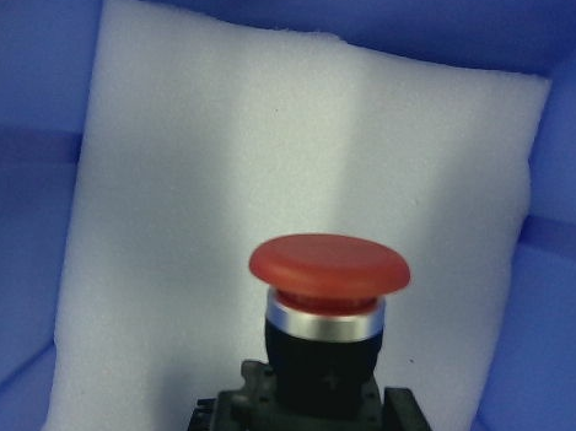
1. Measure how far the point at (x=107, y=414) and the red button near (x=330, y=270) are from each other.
Approximately 0.152 metres
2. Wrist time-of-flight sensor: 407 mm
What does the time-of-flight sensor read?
407 mm
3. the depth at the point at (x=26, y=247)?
Approximately 0.203 metres
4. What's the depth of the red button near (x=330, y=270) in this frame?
Approximately 0.148 metres
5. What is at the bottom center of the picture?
It's a red mushroom-style push button with a silver collar and a black body.
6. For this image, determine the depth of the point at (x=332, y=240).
Approximately 0.172 metres
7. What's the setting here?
Inside a blue, padded bin
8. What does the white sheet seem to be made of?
Soft foam
